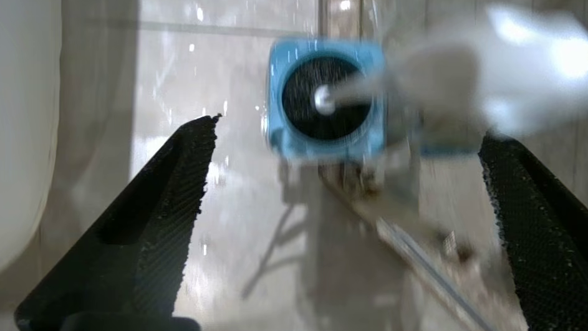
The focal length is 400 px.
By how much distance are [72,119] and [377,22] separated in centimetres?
38.4

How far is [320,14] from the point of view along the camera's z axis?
0.499m

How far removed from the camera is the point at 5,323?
0.505 m

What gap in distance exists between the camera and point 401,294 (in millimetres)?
549

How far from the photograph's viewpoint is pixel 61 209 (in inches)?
19.56

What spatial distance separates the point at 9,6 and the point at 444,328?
63.2 cm

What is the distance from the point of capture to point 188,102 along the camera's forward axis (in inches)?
19.69

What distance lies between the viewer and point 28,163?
17.38 inches

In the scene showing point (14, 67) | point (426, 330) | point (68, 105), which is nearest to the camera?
point (14, 67)

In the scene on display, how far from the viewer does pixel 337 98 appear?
350mm

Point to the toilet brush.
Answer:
[533, 71]

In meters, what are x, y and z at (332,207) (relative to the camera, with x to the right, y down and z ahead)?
(0.051, 0.056, 0.533)

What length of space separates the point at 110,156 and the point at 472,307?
50.1cm

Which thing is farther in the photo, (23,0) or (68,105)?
(68,105)

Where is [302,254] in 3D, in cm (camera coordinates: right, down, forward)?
(1.1, 11.7, 53.5)

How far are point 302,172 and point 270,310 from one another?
18.6 cm

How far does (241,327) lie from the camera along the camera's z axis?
1.737 ft

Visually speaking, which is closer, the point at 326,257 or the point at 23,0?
the point at 23,0
